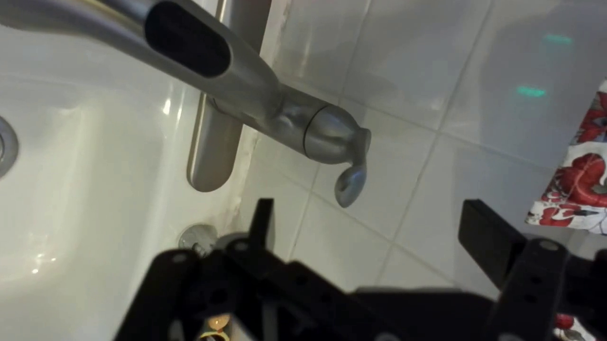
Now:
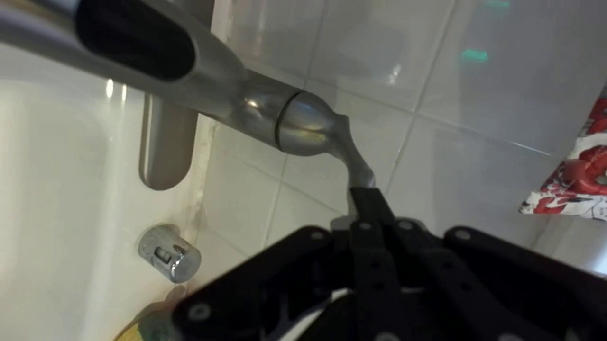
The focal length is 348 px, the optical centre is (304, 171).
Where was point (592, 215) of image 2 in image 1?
[600, 230]
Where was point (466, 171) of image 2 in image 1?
[486, 188]
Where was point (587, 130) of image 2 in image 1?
[578, 139]
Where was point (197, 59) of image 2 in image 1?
[231, 61]
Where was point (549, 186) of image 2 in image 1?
[549, 195]
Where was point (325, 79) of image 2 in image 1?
[356, 97]
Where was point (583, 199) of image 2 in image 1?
[588, 212]
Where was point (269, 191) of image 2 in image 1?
[300, 200]
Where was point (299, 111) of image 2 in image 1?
[327, 121]
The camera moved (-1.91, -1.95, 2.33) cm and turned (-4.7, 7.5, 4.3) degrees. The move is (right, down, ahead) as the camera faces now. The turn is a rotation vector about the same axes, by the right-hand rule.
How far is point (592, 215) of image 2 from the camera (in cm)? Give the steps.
Match in image 1: (600, 230)
Lens distortion: small
Corrected for the turn = (600, 230) rotated by (4.7, -7.5, -4.3) degrees = (529, 178)
Parallax in x = 529 - 592 = -63 px
Pixels from centre = 529 - 304 = 225 px
Depth = (focal length × move right - pixels from centre × move ahead) / parallax = (348 × (-1.91) - 225 × 2.33) / (-63) = (-664.68 - 524.25) / (-63) = -1188.93 / (-63) = 18.9 cm
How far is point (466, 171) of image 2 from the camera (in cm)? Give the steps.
Match in image 1: (486, 188)
Lens distortion: small
Corrected for the turn = (486, 188) rotated by (4.7, -7.5, -4.3) degrees = (431, 148)
Parallax in x = 431 - 466 = -35 px
Pixels from centre = 431 - 304 = 127 px
Depth = (focal length × move right - pixels from centre × move ahead) / parallax = (348 × (-1.91) - 127 × 2.33) / (-35) = (-664.68 - 295.91) / (-35) = -960.59 / (-35) = 27.4 cm
